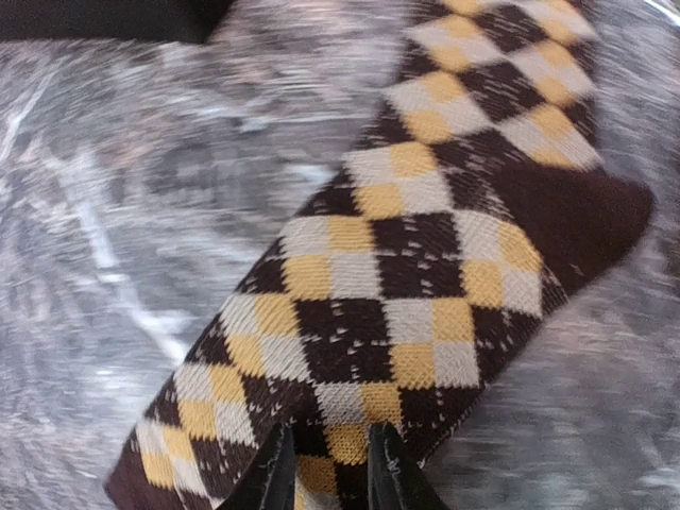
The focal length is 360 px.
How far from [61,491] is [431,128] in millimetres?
215

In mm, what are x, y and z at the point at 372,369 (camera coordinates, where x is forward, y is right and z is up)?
(96, 12, -31)

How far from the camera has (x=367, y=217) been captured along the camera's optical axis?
0.105m

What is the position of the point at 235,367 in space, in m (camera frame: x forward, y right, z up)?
(0.103, -0.028, -0.033)

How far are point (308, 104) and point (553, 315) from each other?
104 mm

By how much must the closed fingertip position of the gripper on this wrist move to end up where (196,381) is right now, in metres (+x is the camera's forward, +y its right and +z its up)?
(0.012, -0.043, 0.012)

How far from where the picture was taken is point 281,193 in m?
0.114

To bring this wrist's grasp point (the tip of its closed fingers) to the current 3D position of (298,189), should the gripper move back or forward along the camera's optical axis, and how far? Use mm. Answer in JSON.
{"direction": "forward", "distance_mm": 20}

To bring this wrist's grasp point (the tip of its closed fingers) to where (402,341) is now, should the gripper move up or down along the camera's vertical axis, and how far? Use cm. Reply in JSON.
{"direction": "up", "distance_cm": 2.9}

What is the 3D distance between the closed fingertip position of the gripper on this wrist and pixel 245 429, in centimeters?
2.6

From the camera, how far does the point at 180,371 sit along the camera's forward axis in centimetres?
10.8

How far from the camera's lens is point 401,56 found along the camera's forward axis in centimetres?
11.6

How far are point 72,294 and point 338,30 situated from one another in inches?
5.92

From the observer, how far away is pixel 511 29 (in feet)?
0.361

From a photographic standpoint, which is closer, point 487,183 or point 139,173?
point 487,183

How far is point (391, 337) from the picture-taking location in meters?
0.097

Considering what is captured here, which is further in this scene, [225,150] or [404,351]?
[225,150]

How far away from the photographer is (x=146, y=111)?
132mm

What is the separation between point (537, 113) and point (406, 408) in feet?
0.339

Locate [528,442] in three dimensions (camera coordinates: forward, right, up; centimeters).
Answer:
(8.8, 6.0, -5.6)

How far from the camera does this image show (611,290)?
91mm

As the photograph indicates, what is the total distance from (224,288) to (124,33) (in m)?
0.138

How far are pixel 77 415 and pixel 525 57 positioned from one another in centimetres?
22.4

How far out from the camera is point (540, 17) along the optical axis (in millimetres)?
109

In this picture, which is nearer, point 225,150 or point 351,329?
point 351,329
